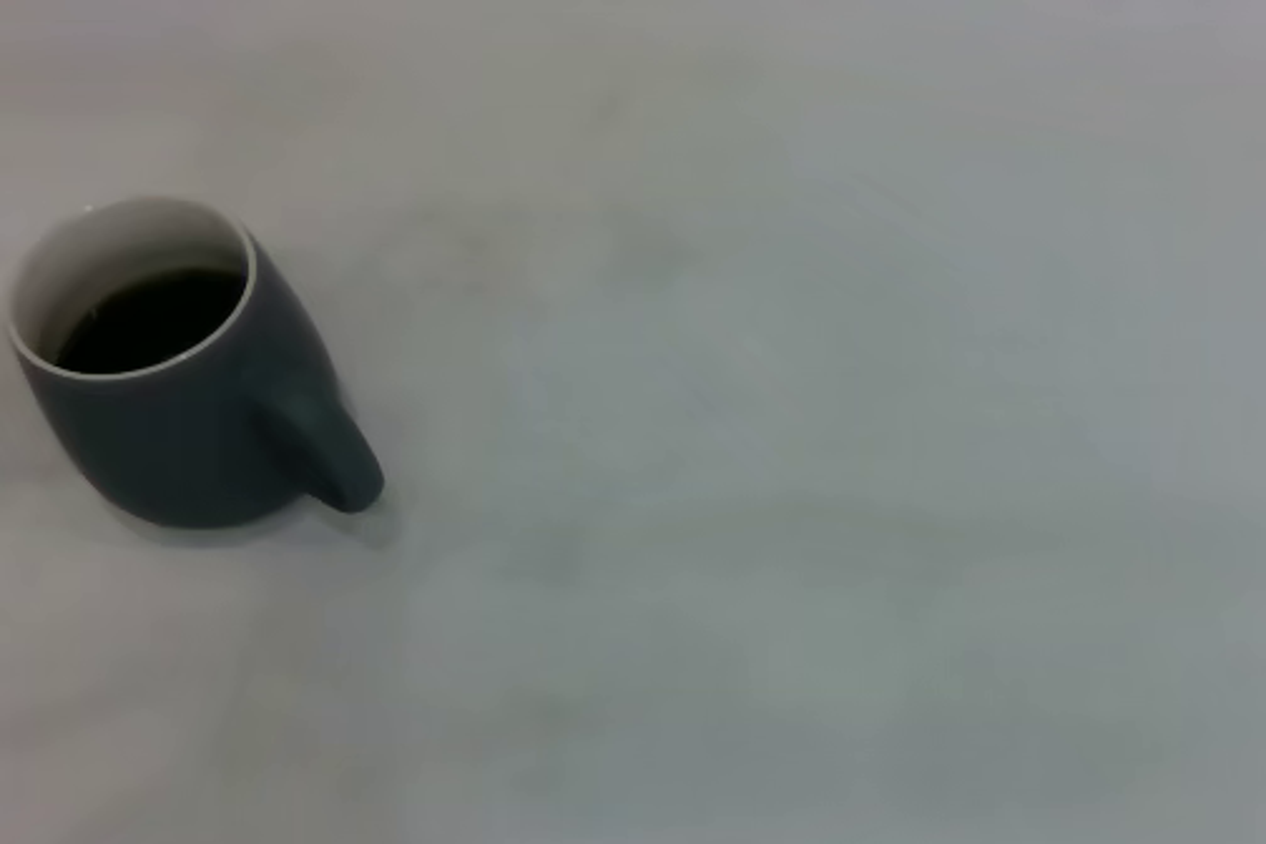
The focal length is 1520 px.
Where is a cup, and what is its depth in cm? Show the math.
Position in the image: (174, 378)
Opposite edges: (98, 209), (254, 521)
Apparent span = √((254 − 98)² + (521 − 209)²) = 349 px
Real span ≈ 11.5 cm
Distance = focal length × real span / apparent span = 1520 × 11.5 / 349 = 50.1 cm
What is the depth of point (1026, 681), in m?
0.530
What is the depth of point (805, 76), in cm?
67.4
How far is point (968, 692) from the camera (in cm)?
52.7
